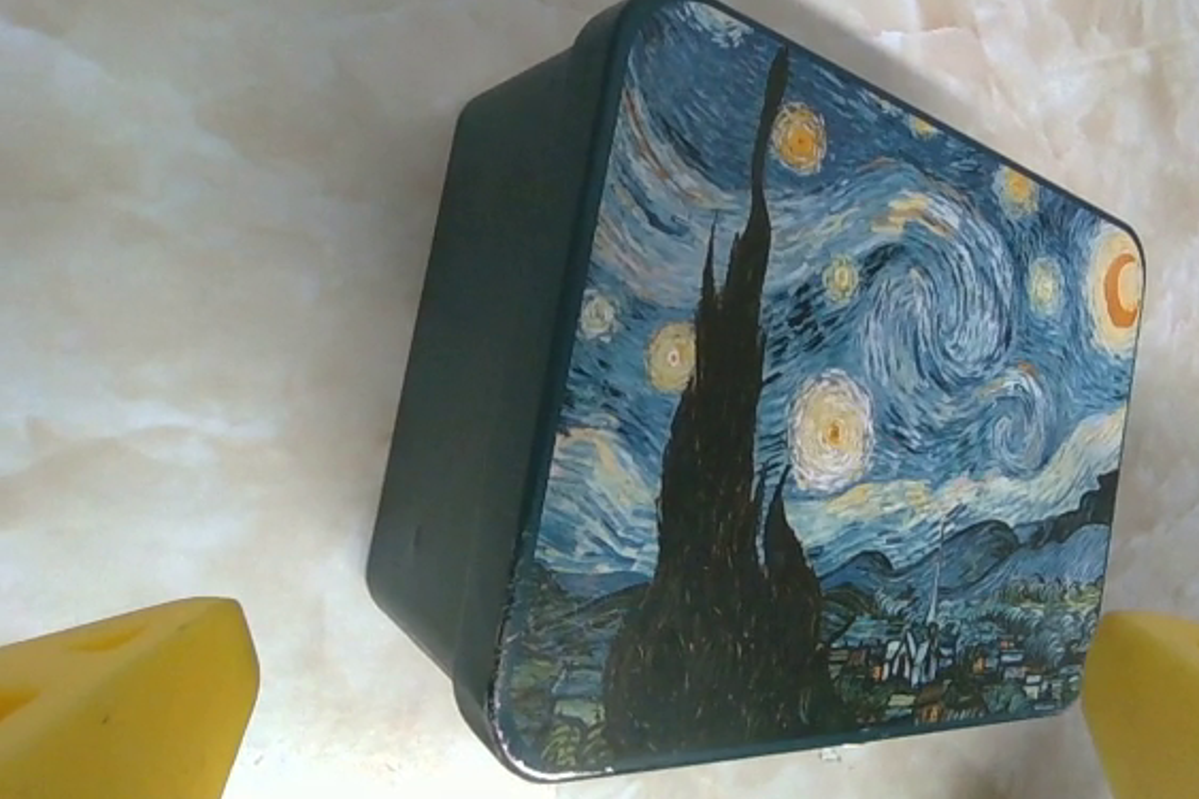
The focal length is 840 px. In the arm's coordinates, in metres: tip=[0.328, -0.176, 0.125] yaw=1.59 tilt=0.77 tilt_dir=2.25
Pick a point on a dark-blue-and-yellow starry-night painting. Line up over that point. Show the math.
Dark-blue-and-yellow starry-night painting: at (827, 514)
Where the gripper would land: (506, 565)
Gap right in the picture: about 0.064 m
Gap up in the picture: about 0.001 m
Picture right, in the arm's axes = (cos(yaw), sin(yaw)) = (cos(1.59), sin(1.59)) = (-0.019, 1.000)
Picture up, in the arm's axes = (-sin(yaw), cos(yaw)) = (-1.000, -0.019)
Move = gap right * picture right + gap up * picture up = 0.064 * (-0.019, 1.000) + 0.001 * (-1.000, -0.019) = (-0.002, 0.064) m
New position = tip + move = (0.328, -0.176) + (-0.002, 0.064) = (0.326, -0.112) m
Distance to move = sqrt((-0.002)^2 + 0.064^2) = 0.064 m
Lined up before moving (within 0.02 m)? 0.064 >= 0.02, so no
